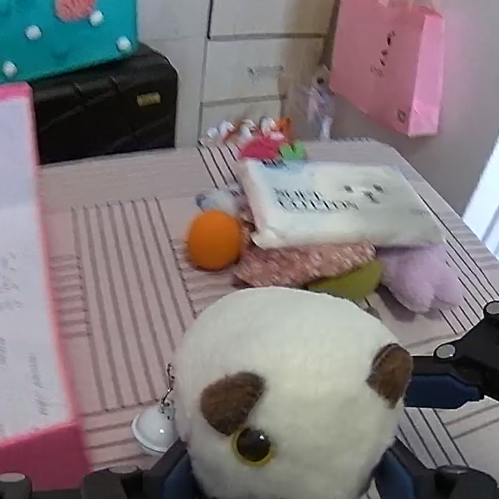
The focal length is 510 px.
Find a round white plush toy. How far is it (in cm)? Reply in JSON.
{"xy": [290, 384], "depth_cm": 12.3}
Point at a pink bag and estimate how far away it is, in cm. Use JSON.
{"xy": [390, 43], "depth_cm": 93.3}
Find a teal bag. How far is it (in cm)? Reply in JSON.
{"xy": [65, 12], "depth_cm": 71.7}
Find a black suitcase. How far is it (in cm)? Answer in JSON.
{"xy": [107, 108], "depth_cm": 87.8}
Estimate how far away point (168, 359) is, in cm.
31.0
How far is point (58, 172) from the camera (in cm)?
41.7
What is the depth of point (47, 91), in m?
0.797
